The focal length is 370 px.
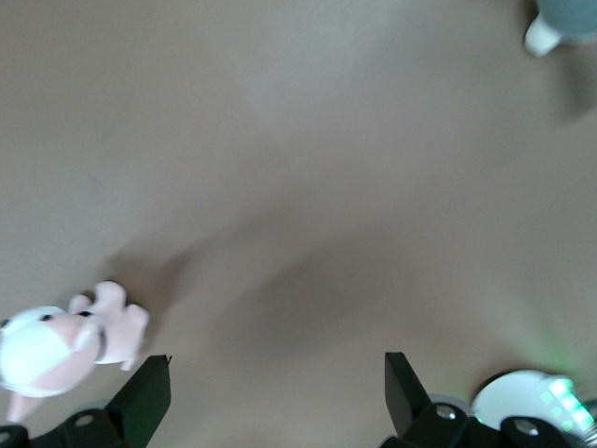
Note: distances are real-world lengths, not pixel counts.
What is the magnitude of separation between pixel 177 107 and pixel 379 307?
0.42m

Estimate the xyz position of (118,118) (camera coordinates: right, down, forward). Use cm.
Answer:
(-24.2, -14.2, 49.0)

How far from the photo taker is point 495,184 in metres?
0.52

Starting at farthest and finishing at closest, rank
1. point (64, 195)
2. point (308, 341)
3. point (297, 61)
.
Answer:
point (308, 341), point (64, 195), point (297, 61)

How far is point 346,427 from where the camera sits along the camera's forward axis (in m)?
0.67

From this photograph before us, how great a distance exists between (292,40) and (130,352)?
0.51m

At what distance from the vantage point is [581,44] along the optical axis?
457 millimetres

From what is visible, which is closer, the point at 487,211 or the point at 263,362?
the point at 487,211

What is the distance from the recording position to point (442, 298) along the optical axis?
57.8 centimetres

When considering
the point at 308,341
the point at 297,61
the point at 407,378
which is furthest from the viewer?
the point at 308,341

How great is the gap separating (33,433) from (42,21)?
0.69m

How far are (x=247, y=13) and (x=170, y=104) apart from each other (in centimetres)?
15.1

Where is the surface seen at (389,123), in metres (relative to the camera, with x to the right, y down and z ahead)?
(0.122, -0.136, 0.491)

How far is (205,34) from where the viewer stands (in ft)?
1.50

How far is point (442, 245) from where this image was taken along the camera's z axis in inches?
21.61

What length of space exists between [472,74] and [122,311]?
0.60 m

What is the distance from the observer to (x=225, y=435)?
67.2 cm

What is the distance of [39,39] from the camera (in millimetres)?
459

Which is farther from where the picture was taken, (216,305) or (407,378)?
(216,305)

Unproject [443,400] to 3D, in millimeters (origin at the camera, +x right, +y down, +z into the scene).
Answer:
(259, 315, 643)

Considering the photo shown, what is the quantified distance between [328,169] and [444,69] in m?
0.20

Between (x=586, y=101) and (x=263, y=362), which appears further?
(x=263, y=362)

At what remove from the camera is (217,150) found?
1.650 ft
